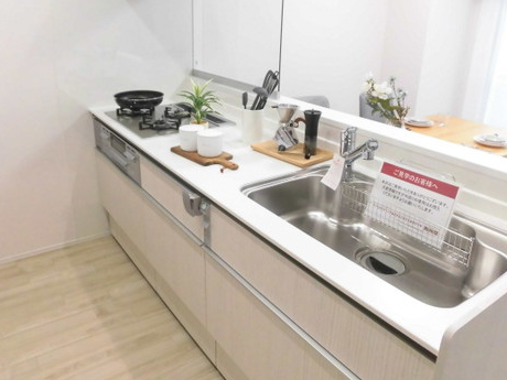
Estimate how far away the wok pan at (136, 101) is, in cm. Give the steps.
Endpoints: (114, 100), (163, 100)
Actual size ≈ 27.2 cm
Size in pixels = 163 − 114 = 49 px
Focal length ≈ 420 px
Distance = focal length × actual size / size in pixels = 420 × 27.2 / 49 = 233.1 cm
